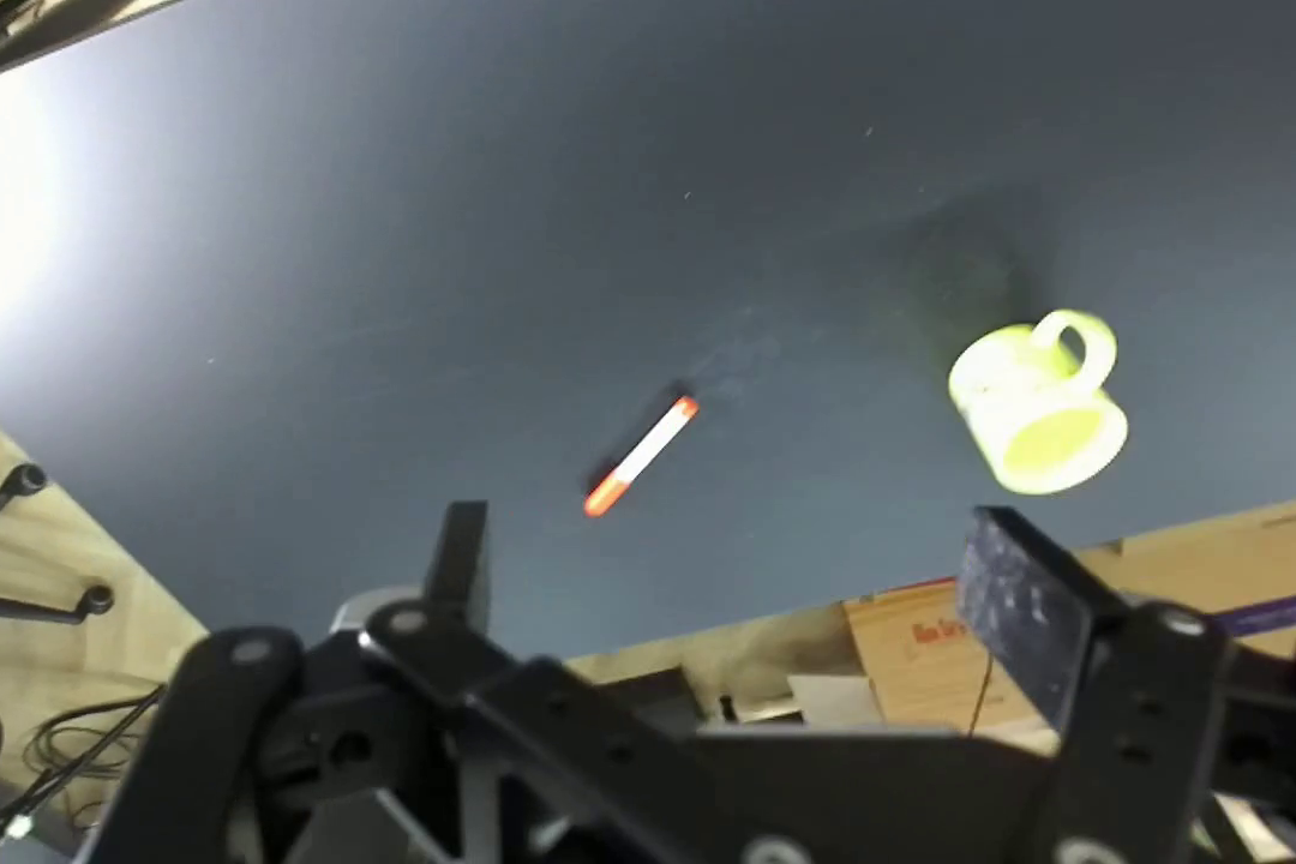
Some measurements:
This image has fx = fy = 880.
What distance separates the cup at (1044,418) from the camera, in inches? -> 25.4 in.
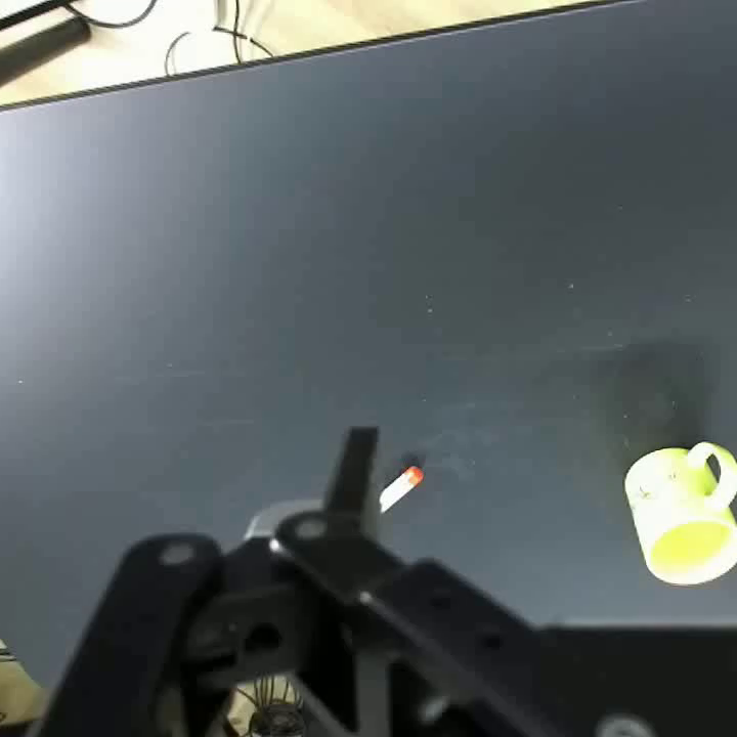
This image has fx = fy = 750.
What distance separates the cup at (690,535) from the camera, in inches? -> 27.5 in.
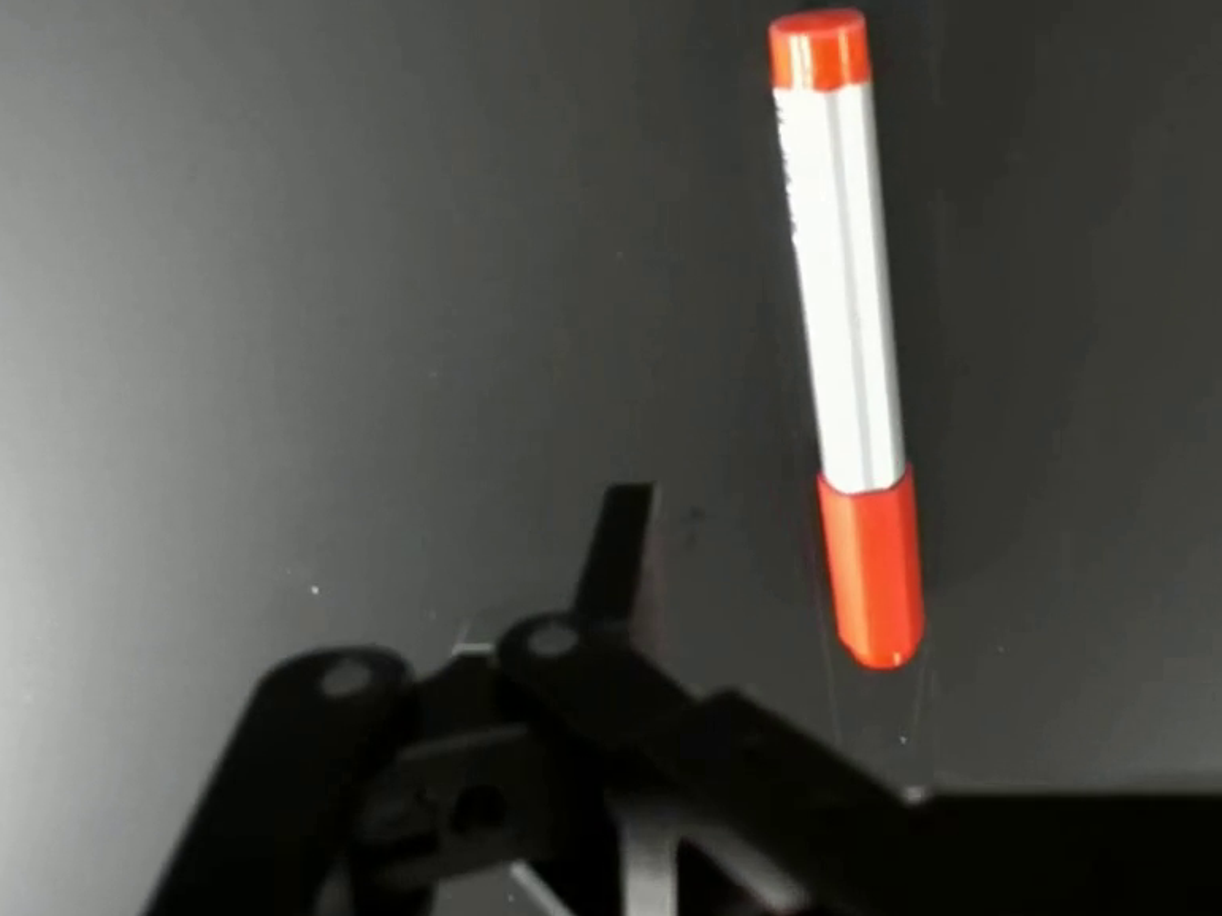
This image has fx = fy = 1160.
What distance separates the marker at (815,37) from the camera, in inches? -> 7.4 in.
